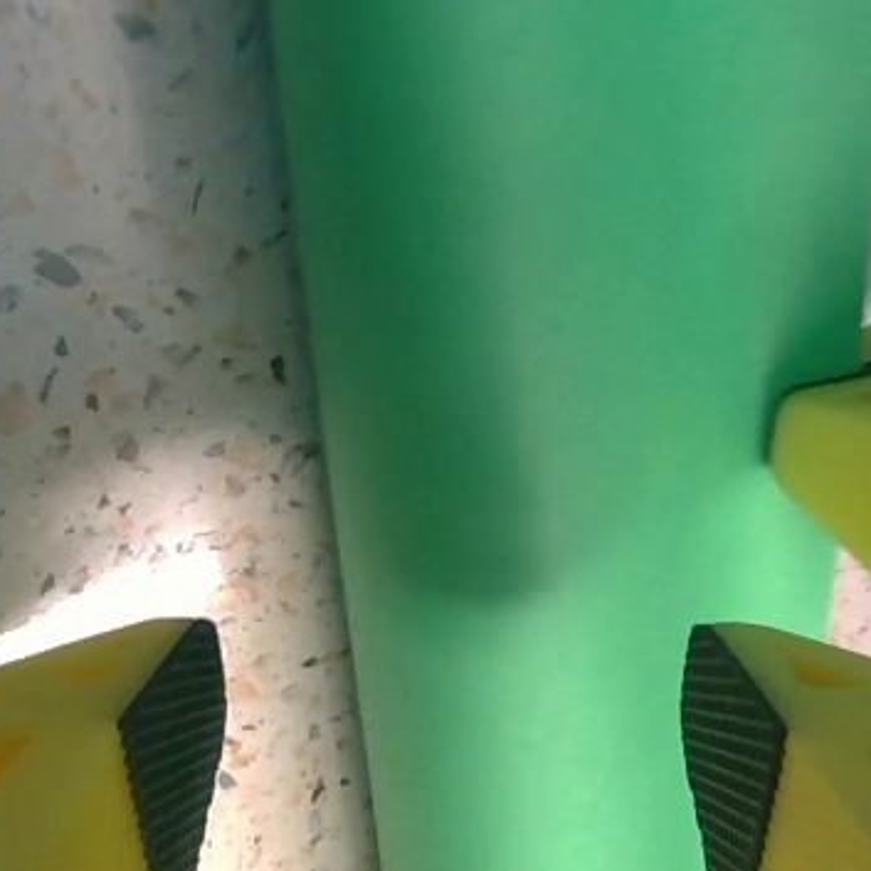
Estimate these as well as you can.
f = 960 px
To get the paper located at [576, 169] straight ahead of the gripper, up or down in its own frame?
up
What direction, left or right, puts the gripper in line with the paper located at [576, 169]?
right
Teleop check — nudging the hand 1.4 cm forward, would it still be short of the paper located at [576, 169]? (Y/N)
Y
